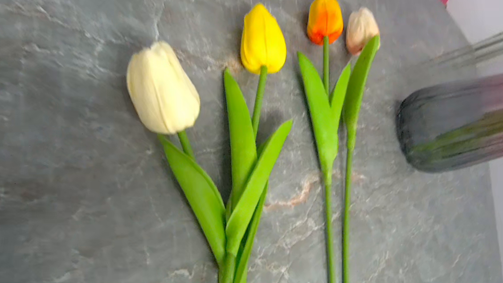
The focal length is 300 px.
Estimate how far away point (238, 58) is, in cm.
23.1
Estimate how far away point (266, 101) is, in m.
0.243
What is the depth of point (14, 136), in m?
0.137
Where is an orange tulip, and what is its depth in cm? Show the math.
Position in the image: (324, 14)
Edge pixels: (308, 18), (342, 18)
Span in pixels = 342 - 308 = 34 px
Actual span ≈ 3.0 cm
Distance from the camera = focal length · actual span / span in pixels = 300 · 3.0 / 34 = 26.5 cm
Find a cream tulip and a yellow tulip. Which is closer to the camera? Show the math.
Cream tulip: pixel (164, 96), depth ≈ 15.2 cm
Yellow tulip: pixel (262, 42), depth ≈ 21.2 cm
Comparison: 15.2 < 21.2
Closer to the camera: cream tulip
